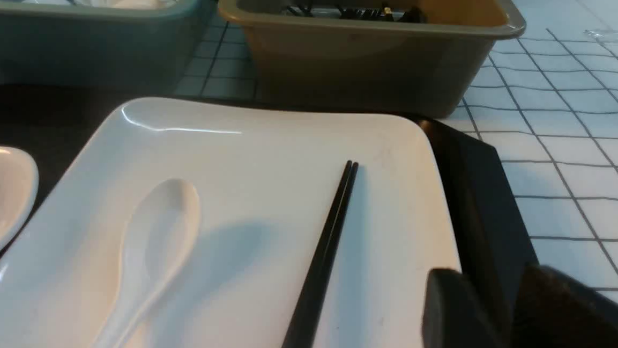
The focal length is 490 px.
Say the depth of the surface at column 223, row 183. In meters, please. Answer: 0.342m
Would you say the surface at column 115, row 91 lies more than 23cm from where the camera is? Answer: yes
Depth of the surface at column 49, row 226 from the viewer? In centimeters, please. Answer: 29.5cm
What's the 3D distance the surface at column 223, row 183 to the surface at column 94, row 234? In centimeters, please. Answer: 8.8cm
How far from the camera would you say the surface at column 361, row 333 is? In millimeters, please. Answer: 254mm
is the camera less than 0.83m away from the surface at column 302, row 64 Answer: yes
